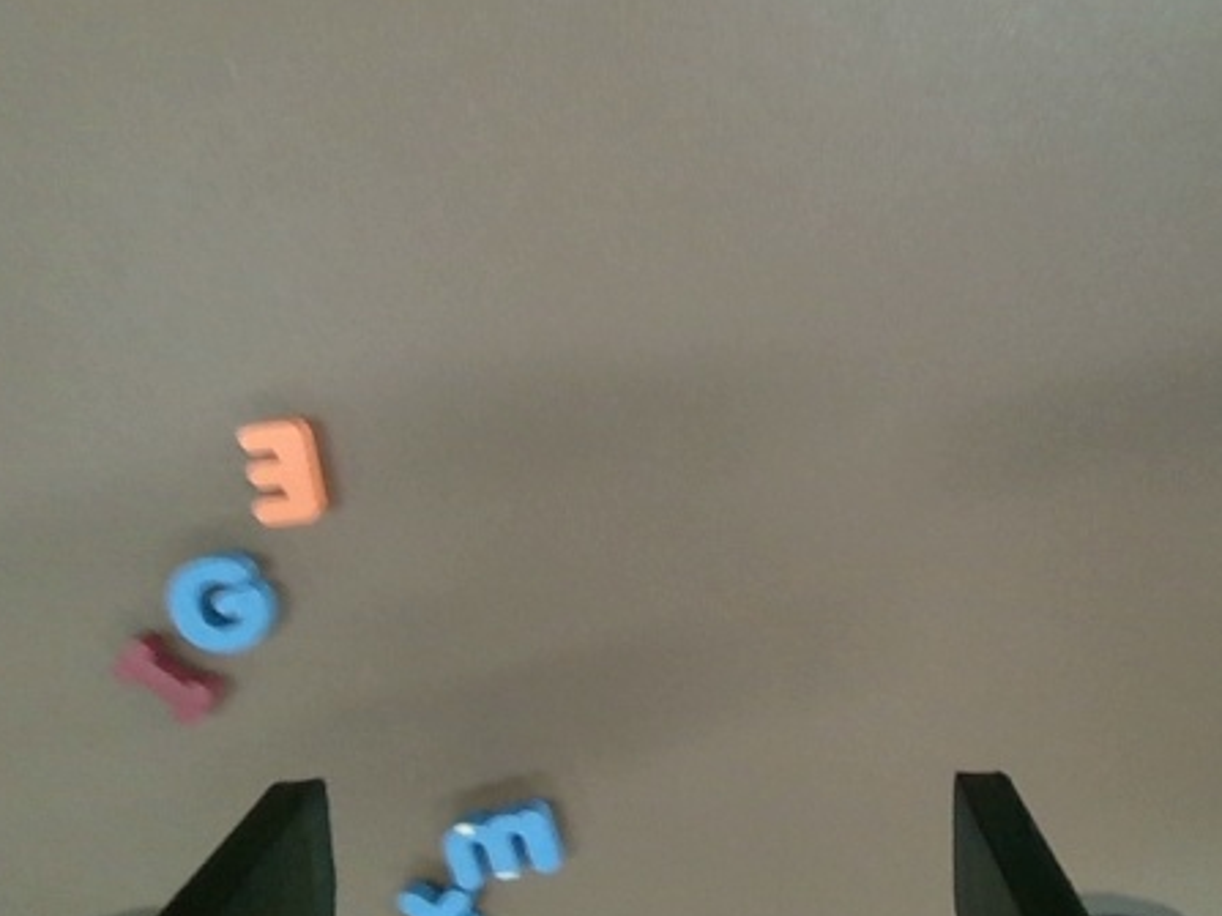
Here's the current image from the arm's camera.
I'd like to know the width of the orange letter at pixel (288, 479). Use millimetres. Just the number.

23

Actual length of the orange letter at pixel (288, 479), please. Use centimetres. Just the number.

3.3

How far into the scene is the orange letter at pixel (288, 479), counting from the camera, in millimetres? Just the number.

328

